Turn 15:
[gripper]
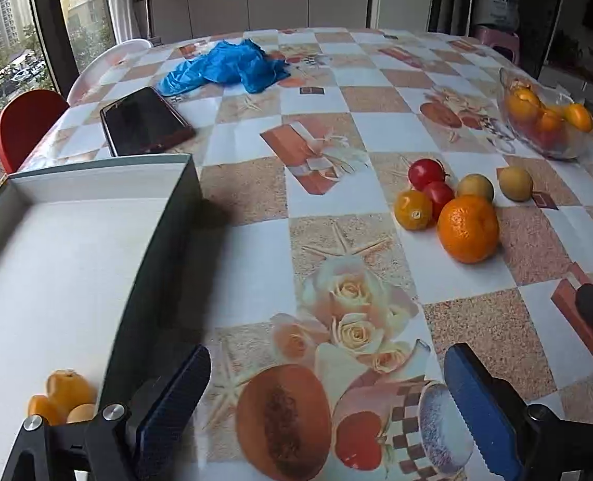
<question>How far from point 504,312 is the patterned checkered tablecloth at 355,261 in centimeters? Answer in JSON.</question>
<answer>{"result_cm": 8.9}</answer>
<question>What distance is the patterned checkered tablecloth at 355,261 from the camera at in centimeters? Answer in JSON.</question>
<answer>{"result_cm": 17.3}</answer>
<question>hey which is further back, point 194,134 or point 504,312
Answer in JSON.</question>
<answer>{"result": "point 194,134"}</answer>
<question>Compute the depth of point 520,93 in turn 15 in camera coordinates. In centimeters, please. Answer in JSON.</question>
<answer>{"result_cm": 23.0}</answer>
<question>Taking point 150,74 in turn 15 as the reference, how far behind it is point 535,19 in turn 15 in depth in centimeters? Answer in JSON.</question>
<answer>{"result_cm": 89.3}</answer>
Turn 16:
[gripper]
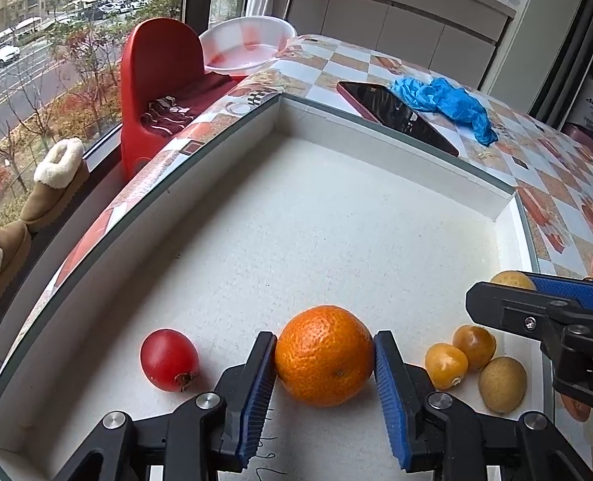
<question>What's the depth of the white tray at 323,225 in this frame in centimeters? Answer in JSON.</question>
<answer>{"result_cm": 19.3}</answer>
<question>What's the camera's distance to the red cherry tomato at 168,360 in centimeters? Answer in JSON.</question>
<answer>{"result_cm": 10.2}</answer>
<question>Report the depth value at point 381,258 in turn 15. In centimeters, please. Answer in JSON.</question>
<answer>{"result_cm": 17.3}</answer>
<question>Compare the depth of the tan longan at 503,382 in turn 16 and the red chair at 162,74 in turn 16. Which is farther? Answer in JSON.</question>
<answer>{"result": "red chair"}</answer>
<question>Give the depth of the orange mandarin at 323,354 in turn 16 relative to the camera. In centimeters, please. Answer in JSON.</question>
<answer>{"result_cm": 9.6}</answer>
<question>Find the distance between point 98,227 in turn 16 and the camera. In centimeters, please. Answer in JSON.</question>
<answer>{"result_cm": 16.6}</answer>
